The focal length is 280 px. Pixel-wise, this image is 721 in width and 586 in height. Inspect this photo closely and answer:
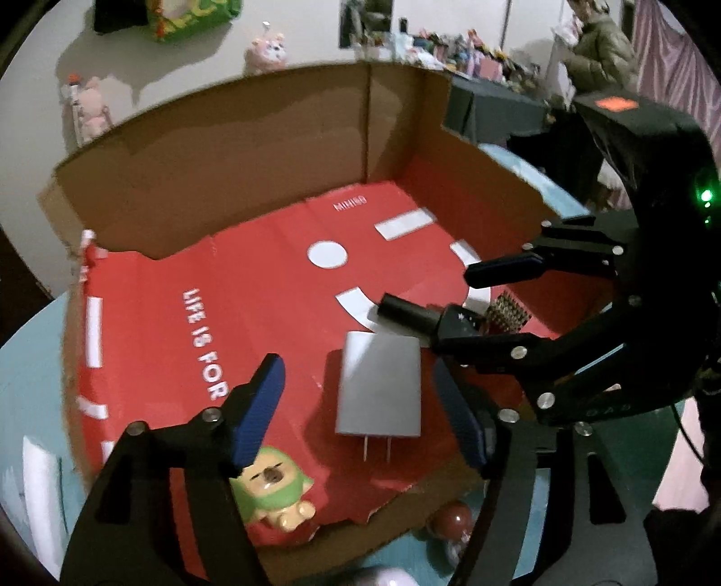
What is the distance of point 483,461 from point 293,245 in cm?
21.3

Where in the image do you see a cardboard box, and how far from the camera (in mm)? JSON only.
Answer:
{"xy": [253, 149], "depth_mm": 201}

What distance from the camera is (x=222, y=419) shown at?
0.231ft

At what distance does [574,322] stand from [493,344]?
0.133m

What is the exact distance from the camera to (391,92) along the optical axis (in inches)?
8.57

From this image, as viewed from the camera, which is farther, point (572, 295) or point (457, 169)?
point (457, 169)

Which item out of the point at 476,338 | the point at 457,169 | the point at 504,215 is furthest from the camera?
the point at 457,169

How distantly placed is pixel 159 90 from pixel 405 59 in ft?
3.364

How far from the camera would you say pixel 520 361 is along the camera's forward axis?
0.104 metres

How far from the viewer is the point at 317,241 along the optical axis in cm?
23.8

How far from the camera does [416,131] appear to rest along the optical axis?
27.0 cm

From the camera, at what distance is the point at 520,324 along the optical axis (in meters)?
0.171

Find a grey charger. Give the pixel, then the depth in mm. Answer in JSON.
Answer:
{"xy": [380, 388], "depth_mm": 139}

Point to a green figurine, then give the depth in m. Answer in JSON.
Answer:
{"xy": [275, 489], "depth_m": 0.098}

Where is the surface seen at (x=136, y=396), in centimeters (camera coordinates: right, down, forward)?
(-14.2, 7.0, 12.5)

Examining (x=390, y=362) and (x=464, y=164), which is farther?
(x=464, y=164)

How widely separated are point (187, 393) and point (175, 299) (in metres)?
0.083

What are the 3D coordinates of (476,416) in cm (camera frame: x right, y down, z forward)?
(3.7, 4.0, 7.5)

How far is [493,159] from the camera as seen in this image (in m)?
0.209

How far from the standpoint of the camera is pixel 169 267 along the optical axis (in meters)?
0.211
